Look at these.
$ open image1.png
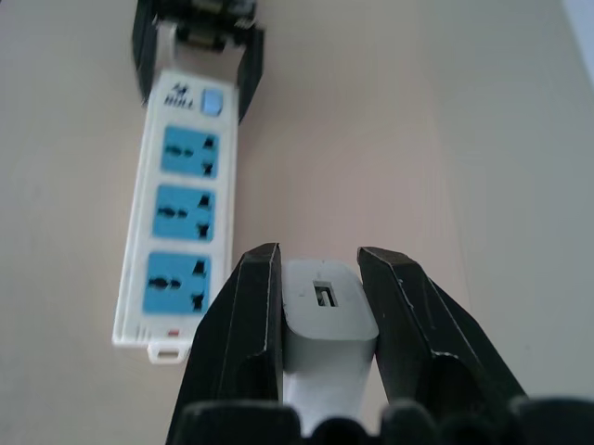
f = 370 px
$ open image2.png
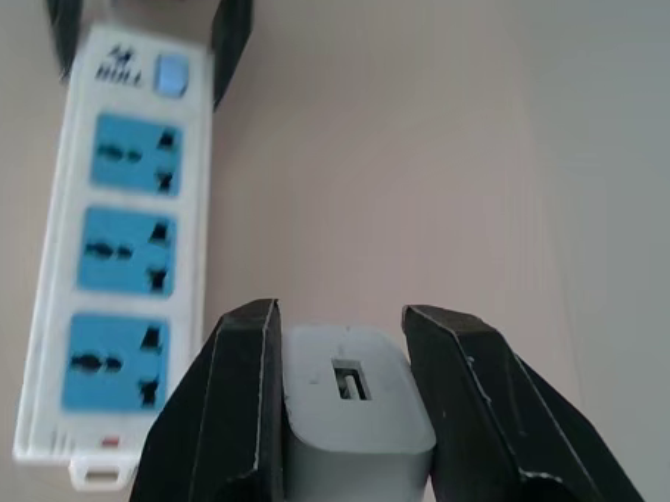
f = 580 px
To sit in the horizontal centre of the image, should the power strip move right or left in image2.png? right
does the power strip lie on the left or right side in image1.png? left
